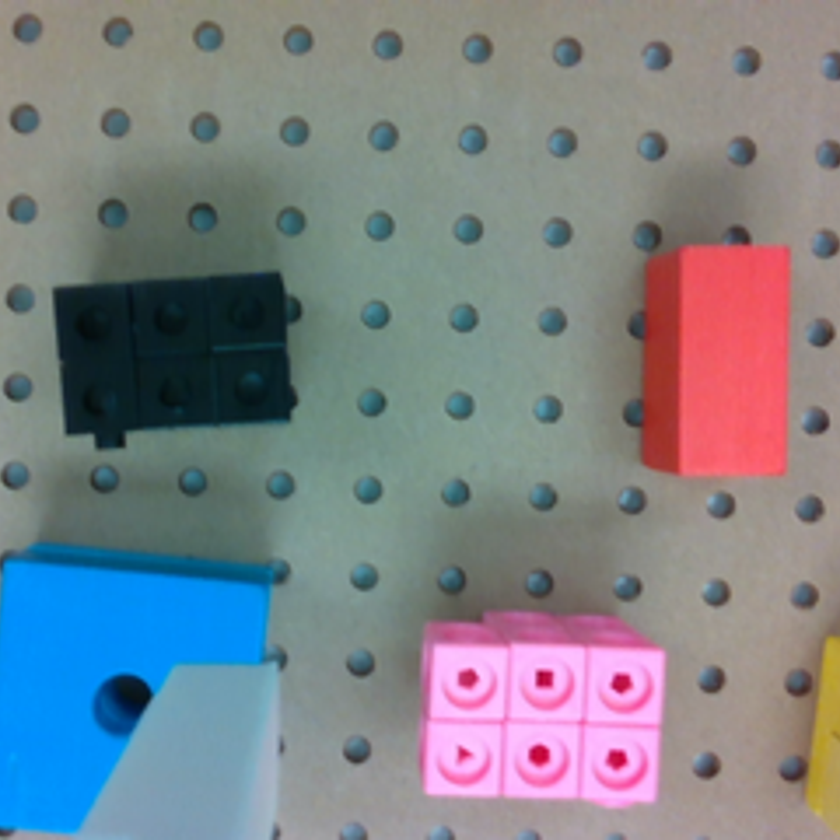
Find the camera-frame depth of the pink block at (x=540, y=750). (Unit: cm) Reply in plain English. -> The pink block at (x=540, y=750) appears at a camera distance of 27.8 centimeters.
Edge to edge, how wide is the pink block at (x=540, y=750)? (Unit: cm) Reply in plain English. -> The pink block at (x=540, y=750) is approximately 1.9 centimeters in width.
